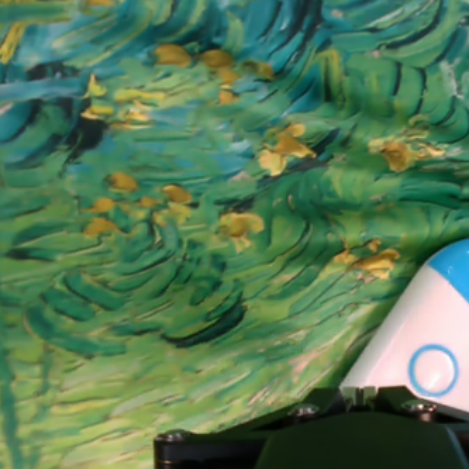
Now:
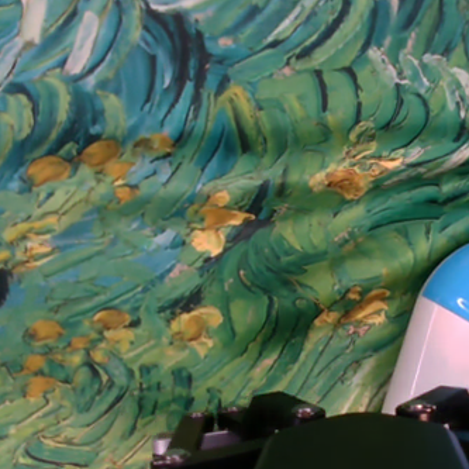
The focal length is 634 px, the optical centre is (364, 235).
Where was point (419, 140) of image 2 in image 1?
[460, 142]
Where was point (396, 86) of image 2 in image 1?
[453, 97]
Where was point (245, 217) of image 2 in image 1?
[308, 153]
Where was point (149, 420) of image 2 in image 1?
[180, 288]
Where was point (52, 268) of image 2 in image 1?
[143, 136]
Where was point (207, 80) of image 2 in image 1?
[314, 37]
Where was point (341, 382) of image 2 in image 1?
[338, 315]
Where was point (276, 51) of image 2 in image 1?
[372, 36]
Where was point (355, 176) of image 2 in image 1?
[405, 152]
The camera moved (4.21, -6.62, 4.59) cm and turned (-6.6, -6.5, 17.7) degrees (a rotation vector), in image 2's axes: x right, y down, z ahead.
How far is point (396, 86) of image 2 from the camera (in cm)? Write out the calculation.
Same point in image 1: (453, 97)
Lens distortion: small
With the camera's turn undone = (453, 97) rotated by (6.6, 6.5, -17.7) degrees = (470, -18)
Parallax in y = -18 - 86 = -104 px
Pixels from centre = -18 - 235 = -253 px
Depth = (focal length * move down - pixels from centre * move ahead) / parallax = (634 * (-6.62) - (-253) * 4.59) / (-104) = (-4197.08 - (-1161.27)) / (-104) = -3035.81 / (-104) = 29.2 cm
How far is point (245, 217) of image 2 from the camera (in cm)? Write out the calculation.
Same point in image 1: (308, 153)
Lens distortion: small
With the camera's turn undone = (308, 153) rotated by (6.6, 6.5, -17.7) degrees = (345, 89)
Parallax in y = 89 - 217 = -128 px
Pixels from centre = 89 - 235 = -146 px
Depth = (focal length * move down - pixels from centre * move ahead) / parallax = (634 * (-6.62) - (-146) * 4.59) / (-128) = (-4197.08 - (-670.14)) / (-128) = -3526.94 / (-128) = 27.6 cm
